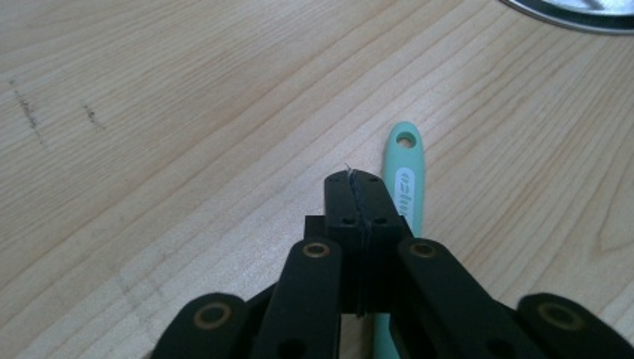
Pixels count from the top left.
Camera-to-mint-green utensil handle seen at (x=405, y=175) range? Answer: 10.3 centimeters
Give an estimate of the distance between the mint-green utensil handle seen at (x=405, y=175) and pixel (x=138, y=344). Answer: 10.3 centimeters
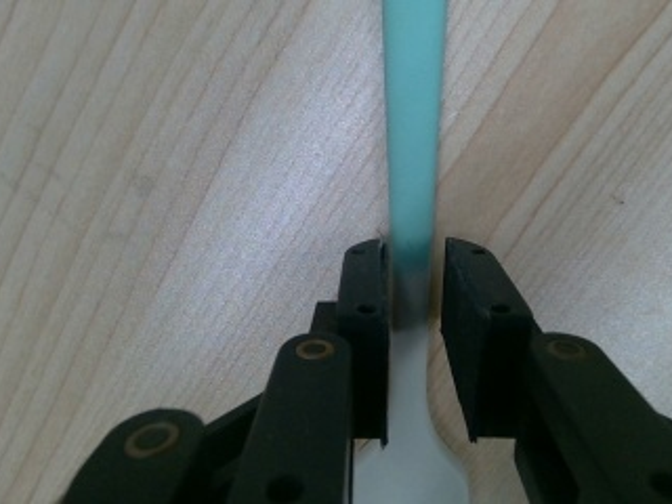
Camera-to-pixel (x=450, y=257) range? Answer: 8.7 centimeters
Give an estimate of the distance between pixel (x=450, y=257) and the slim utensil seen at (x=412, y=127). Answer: 3.4 centimeters
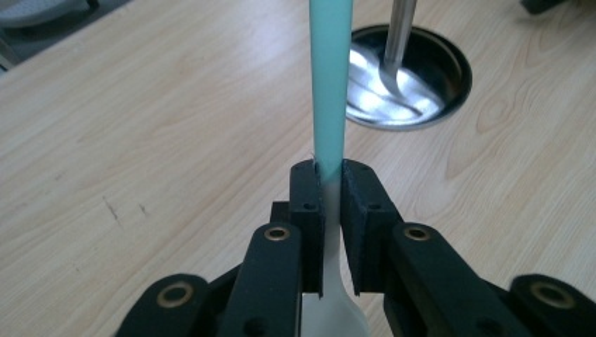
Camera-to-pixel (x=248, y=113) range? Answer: 29.6 centimeters
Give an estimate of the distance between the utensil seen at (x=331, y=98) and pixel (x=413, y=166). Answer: 18.3 centimeters
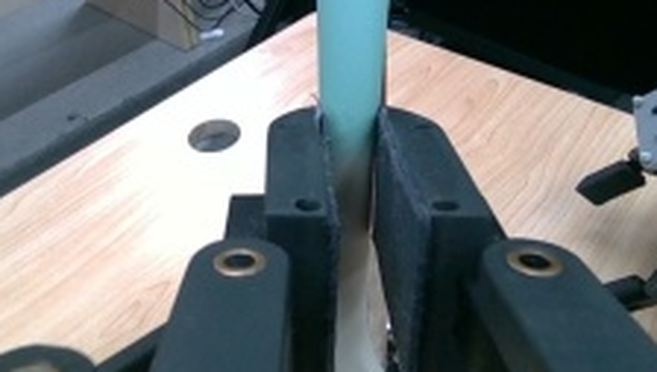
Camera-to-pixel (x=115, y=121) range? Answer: 163.6 centimeters
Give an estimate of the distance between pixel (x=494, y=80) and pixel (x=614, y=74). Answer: 51.5 centimeters
